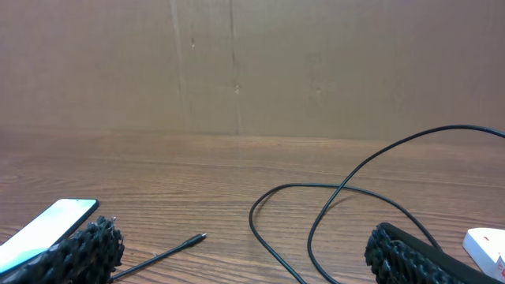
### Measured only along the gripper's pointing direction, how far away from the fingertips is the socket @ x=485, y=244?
about 12.0 cm

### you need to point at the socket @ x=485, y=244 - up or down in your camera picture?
down

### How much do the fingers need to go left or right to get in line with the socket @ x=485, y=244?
right by 23.7 cm

